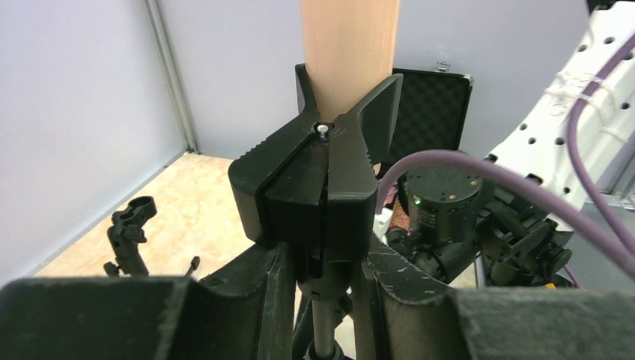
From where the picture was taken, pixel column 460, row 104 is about 62 cm away.
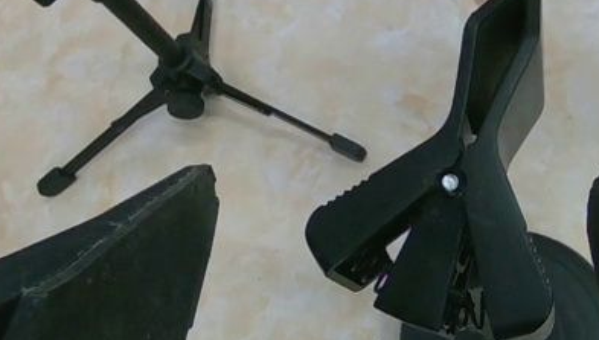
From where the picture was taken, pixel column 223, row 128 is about 43 cm away.
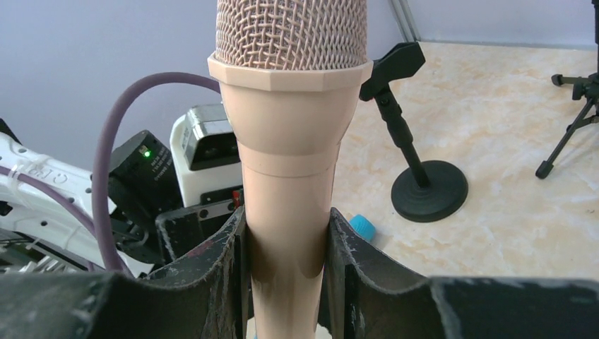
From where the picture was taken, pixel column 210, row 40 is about 66 cm away.
